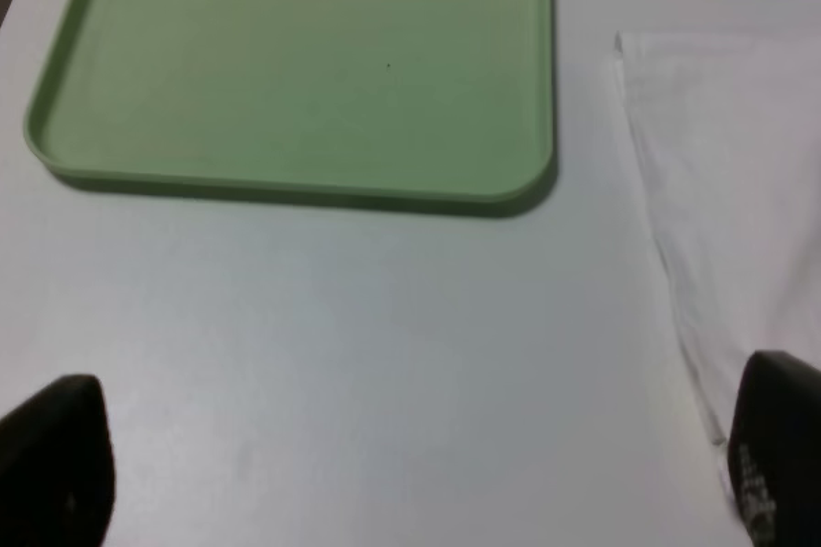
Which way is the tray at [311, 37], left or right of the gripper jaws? To line up with the tray at [311, 37], the gripper must shift left.
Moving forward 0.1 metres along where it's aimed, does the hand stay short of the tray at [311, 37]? Yes.
